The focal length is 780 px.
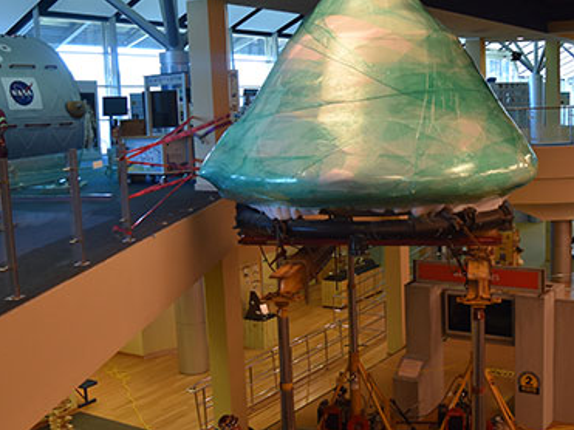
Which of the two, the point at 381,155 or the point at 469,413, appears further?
the point at 469,413

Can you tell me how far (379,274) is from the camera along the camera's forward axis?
2001 cm

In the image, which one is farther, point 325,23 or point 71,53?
point 71,53

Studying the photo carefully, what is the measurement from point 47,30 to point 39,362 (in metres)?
18.4

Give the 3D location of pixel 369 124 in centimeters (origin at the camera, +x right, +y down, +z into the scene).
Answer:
(70, -77, 656)

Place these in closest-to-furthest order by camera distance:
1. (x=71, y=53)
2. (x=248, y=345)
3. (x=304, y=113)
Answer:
(x=304, y=113) → (x=248, y=345) → (x=71, y=53)

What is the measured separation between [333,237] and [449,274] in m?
5.33

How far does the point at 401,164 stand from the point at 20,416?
3.35 metres

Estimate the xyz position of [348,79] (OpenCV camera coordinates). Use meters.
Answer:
(0.55, -1.20, 6.91)

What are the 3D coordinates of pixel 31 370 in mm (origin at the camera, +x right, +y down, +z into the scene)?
(-1578, 967, 4966)

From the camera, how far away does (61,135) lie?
13773 mm

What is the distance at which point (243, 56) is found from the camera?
2795 cm

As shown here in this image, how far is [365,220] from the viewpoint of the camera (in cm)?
666

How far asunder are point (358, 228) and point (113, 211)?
3.01 meters

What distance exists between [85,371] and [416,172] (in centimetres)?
293

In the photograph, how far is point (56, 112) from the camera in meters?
13.7

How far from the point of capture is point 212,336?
1086 cm

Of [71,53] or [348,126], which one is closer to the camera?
[348,126]

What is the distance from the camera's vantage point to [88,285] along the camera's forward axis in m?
5.86

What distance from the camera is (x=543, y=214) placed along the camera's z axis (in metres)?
15.8

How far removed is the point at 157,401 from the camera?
541 inches

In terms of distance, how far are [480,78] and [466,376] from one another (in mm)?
4584

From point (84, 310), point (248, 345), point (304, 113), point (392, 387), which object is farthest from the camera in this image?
point (248, 345)
